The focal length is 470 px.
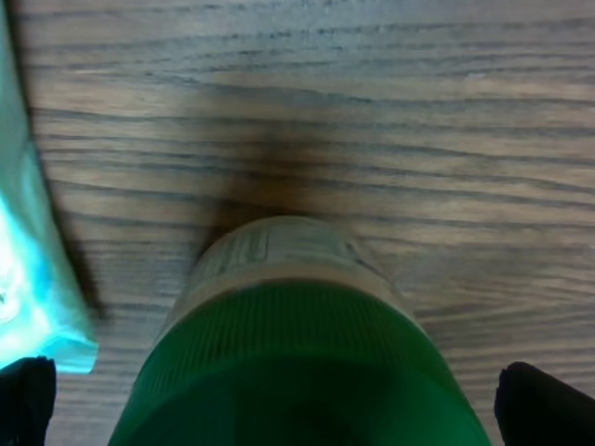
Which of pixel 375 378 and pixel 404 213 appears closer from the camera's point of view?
pixel 375 378

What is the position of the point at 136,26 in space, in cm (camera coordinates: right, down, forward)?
(-4.7, -5.8, 13.2)

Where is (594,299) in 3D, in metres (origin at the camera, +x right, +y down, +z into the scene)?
(0.099, 0.026, 0.159)

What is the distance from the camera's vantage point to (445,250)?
15.3 centimetres

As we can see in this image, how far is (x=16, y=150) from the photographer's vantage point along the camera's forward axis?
128 millimetres

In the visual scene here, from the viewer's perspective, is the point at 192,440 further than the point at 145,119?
No

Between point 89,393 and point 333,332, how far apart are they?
12.4 cm

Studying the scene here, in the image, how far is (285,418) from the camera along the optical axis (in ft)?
0.209

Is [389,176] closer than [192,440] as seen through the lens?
No

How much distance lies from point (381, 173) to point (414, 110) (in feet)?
0.070

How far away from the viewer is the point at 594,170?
14.9 cm

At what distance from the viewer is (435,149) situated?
14.5 cm

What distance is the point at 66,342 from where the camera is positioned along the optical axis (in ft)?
0.456

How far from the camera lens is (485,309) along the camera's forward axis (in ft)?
0.519

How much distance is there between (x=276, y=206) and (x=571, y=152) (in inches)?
3.69

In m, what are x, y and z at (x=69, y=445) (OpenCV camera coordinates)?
(-0.082, 0.080, 0.163)

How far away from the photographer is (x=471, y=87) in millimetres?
141

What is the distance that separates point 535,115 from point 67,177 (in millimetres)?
146

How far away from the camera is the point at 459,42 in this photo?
0.138m

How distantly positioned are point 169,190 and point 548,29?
0.124m
